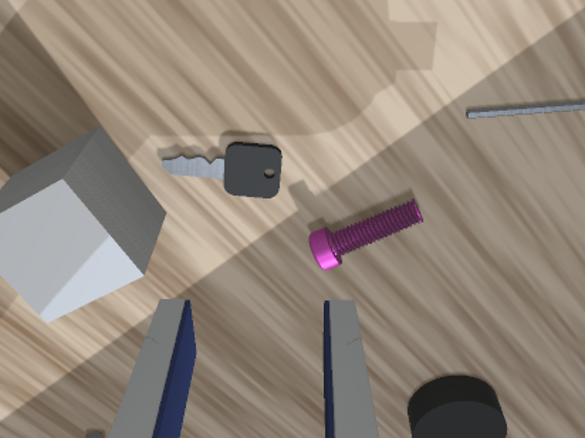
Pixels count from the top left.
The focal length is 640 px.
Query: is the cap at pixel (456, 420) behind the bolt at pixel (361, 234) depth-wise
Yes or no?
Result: yes
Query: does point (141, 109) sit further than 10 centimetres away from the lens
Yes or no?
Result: yes
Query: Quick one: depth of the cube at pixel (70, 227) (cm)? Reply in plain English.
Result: Depth: 20.0 centimetres.
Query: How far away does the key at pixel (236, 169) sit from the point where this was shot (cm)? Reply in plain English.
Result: 23.1 centimetres, roughly.
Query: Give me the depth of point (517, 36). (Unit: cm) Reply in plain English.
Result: Its depth is about 20.8 centimetres.
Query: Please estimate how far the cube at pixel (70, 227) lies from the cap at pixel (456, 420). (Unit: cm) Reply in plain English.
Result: approx 18.2 centimetres
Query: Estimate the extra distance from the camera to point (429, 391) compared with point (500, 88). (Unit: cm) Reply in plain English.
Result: Point (429, 391) is farther by 6.6 centimetres.
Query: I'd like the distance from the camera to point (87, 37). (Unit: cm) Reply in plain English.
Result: It's roughly 21.0 centimetres from the lens.
